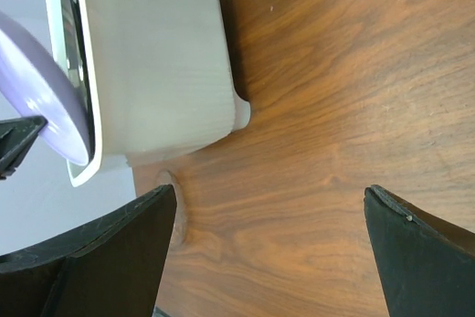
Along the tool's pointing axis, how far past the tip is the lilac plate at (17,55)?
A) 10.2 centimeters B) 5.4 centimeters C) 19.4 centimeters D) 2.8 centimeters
C) 19.4 centimeters
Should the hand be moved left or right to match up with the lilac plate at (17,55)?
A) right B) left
B) left
